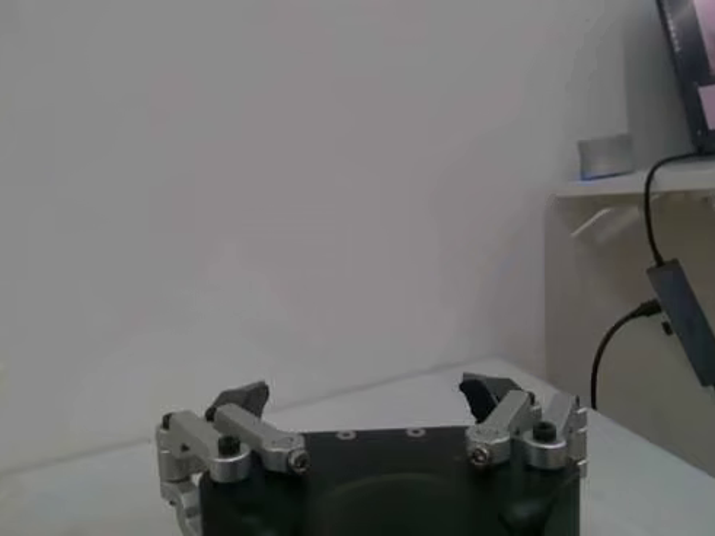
1. If you measured straight from the spot at pixel (291, 34) to the side desk at (685, 182) with a ruler, what would you get?
[A] 15 centimeters
[B] 26 centimeters
[C] 44 centimeters
[D] 76 centimeters
C
2. Is the spot at pixel (495, 268) farther from the camera than the side desk at (685, 182), or is it the other way around?
[A] the spot at pixel (495, 268)
[B] the side desk at (685, 182)
A
3. Depth estimate for the spot at pixel (162, 370), please.
[A] 37 centimeters
[B] 58 centimeters
B
4. distance camera the spot at pixel (274, 131)
[A] 32 centimeters
[B] 57 centimeters
B
5. Which is closer to the camera if you compare the spot at pixel (291, 34) and the spot at pixel (664, 133)?
[A] the spot at pixel (664, 133)
[B] the spot at pixel (291, 34)
B
6. How far back from the lens is the spot at pixel (133, 312)?
[A] 9 centimeters
[B] 56 centimeters
[C] 30 centimeters
[D] 16 centimeters
B
